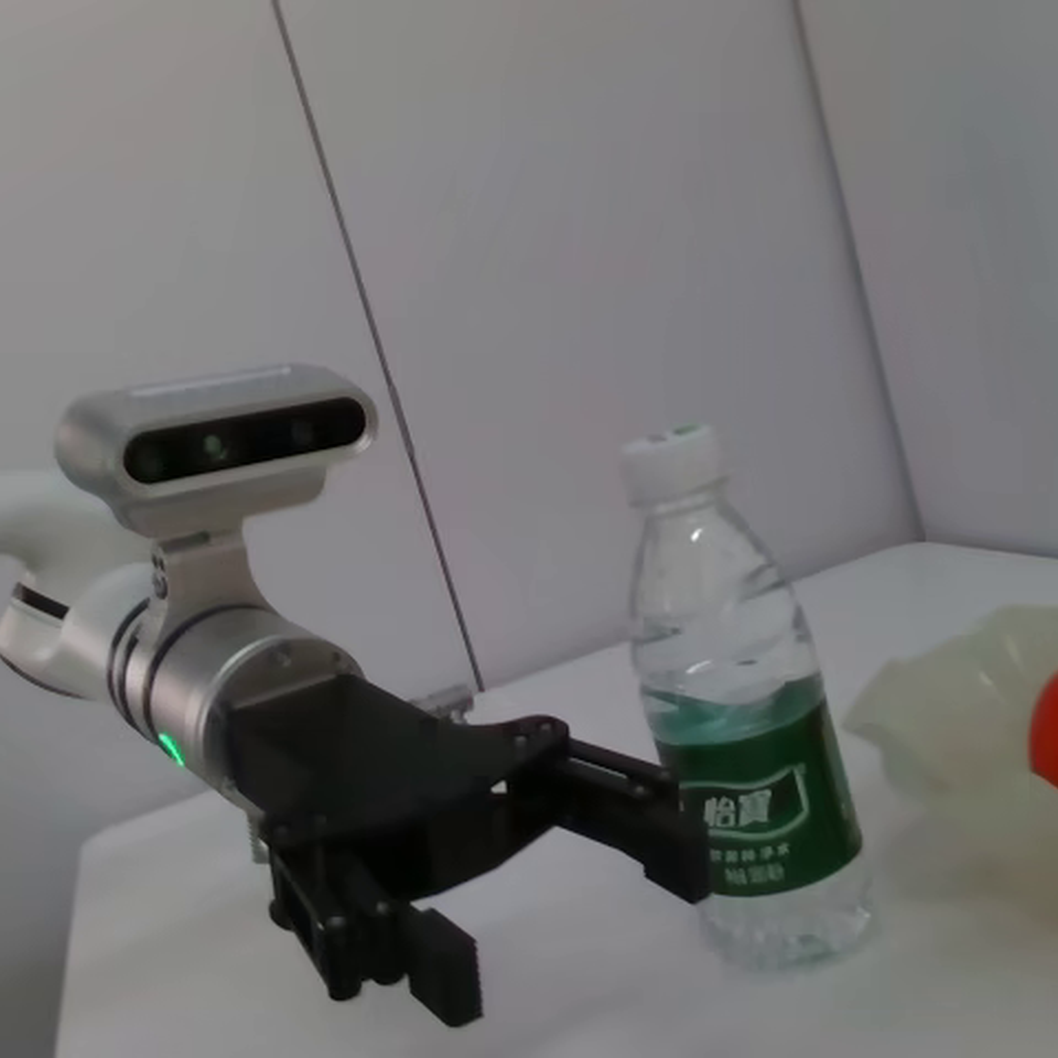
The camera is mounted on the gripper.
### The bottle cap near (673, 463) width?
0.031 m

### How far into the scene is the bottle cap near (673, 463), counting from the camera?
0.415 m

